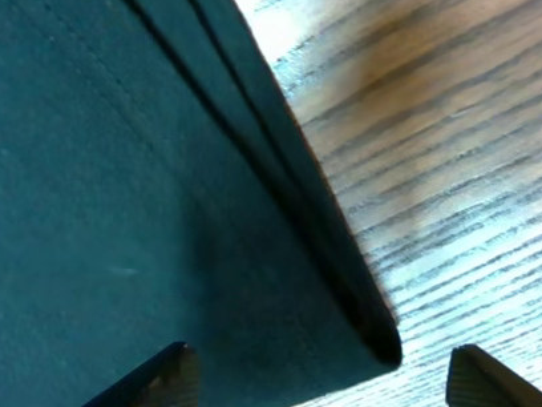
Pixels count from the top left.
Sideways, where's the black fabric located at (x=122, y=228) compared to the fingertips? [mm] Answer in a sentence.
The arm's lateral step to align the jaws with the black fabric located at (x=122, y=228) is 55 mm left.
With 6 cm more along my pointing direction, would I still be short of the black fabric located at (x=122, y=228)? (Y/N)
N
